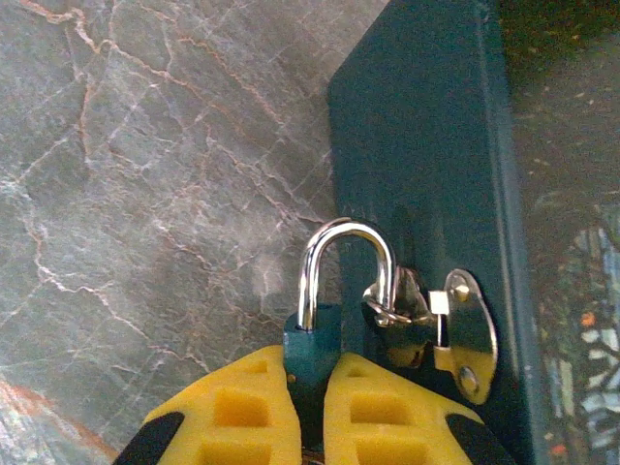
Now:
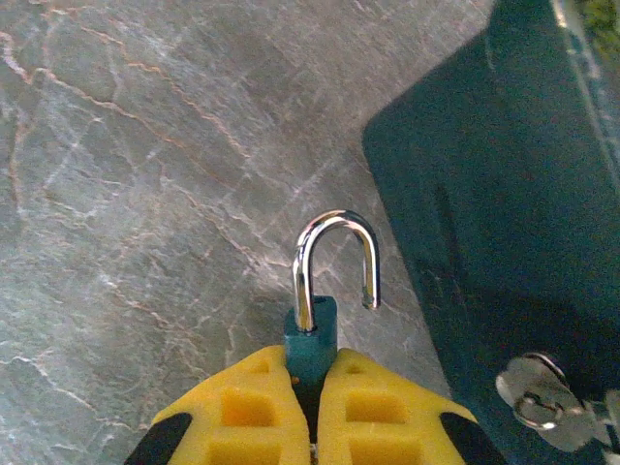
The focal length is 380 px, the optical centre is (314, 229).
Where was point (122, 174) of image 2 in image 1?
[174, 134]
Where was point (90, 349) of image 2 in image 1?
[144, 284]
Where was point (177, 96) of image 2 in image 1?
[221, 68]
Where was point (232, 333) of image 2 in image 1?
[266, 278]
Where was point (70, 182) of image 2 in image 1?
[129, 138]
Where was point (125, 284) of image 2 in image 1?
[175, 229]
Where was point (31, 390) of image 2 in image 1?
[94, 317]
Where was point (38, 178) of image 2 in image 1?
[102, 134]
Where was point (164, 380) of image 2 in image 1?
[207, 315]
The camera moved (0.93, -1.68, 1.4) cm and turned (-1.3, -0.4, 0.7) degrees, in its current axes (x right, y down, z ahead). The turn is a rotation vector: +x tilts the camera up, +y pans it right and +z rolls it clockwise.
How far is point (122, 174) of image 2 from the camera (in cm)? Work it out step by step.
Same point in image 1: (174, 134)
Lens distortion: small
With the camera's turn undone = (174, 134) rotated by (1.3, 0.4, -0.7) degrees = (175, 127)
Parallax in x = 175 − 122 = 53 px
Pixels from centre = 175 − 314 = -139 px
Depth = (focal length × move right − pixels from centre × move ahead) ÷ parallax = (380 × 0.93 − (-139) × 1.4) ÷ 53 = (353.4 − (-194.6)) ÷ 53 = 548 ÷ 53 = 10.3 cm
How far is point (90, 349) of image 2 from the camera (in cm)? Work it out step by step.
Same point in image 1: (144, 284)
Lens distortion: small
With the camera's turn undone = (144, 284) rotated by (1.3, 0.4, -0.7) degrees = (148, 277)
Parallax in y = 277 − 349 = -72 px
Pixels from centre = 277 − 229 = 48 px
Depth = (focal length × move down − pixels from centre × move ahead) ÷ parallax = (380 × (-1.68) − 48 × 1.4) ÷ (-72) = (-638.4 − 67.2) ÷ (-72) = -705.6 ÷ (-72) = 9.8 cm
